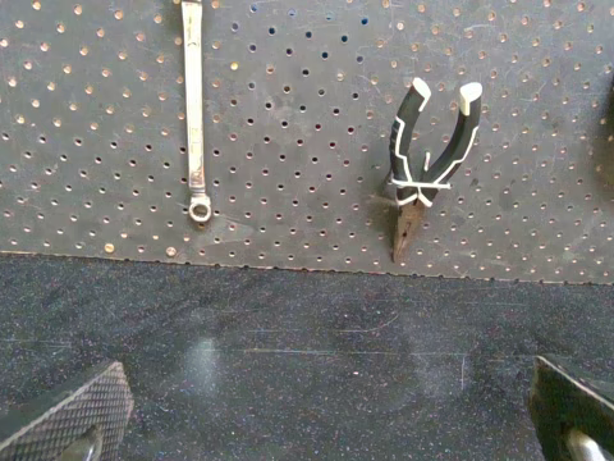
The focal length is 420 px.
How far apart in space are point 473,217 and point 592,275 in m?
0.148

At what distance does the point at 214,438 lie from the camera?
0.242m

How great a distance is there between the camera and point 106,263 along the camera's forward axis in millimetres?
369

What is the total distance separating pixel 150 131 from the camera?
328 mm

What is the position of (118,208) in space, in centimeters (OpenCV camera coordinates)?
(-16.0, -1.9, 35.6)

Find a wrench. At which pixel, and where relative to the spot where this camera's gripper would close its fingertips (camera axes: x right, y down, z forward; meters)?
(195, 109), offset (-0.088, -0.128, 0.223)

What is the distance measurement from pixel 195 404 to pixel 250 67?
9.29 inches

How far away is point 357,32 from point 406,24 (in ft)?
0.116

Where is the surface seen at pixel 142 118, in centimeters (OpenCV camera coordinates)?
(-12.7, -8.7, 32.4)

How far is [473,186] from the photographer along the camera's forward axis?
1.153 ft

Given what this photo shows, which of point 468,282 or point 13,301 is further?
point 468,282

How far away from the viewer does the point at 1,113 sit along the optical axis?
319 mm

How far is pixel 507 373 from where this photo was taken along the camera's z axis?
0.295 meters

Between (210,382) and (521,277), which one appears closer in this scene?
(210,382)

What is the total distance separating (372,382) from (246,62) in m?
0.247

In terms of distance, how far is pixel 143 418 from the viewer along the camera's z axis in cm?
24.9

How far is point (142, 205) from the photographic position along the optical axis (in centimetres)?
35.6

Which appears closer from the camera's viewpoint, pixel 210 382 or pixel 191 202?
pixel 210 382
